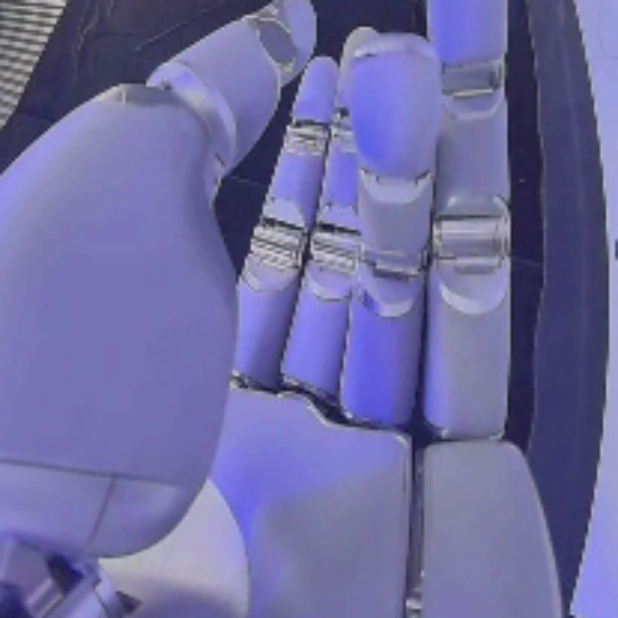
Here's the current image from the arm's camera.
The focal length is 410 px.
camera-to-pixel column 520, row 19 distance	922 mm
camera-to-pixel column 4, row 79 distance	1028 mm
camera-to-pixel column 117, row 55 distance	967 mm
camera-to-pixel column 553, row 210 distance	322 mm
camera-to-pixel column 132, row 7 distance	1004 mm
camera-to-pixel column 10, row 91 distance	1015 mm
